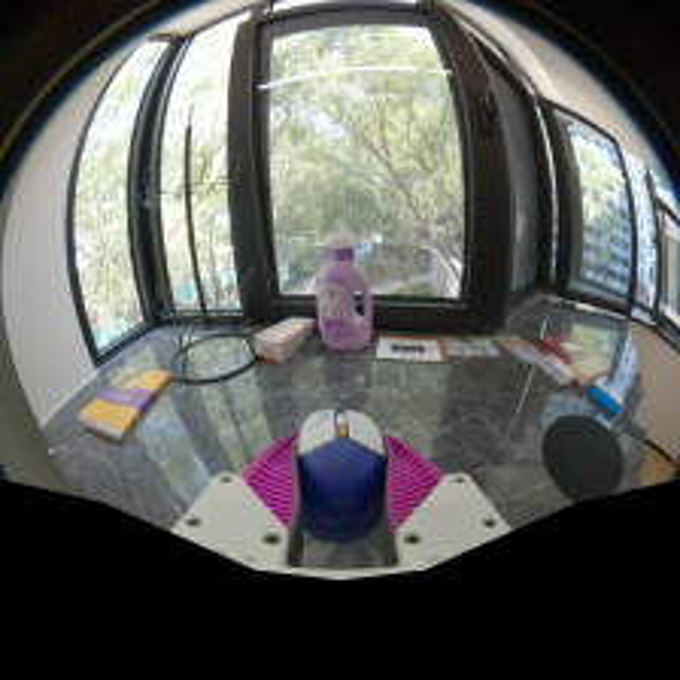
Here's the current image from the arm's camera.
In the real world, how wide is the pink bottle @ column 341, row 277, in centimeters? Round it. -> 12 cm
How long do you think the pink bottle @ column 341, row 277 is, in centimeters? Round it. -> 27 cm
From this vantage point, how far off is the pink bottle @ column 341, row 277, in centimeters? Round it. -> 57 cm
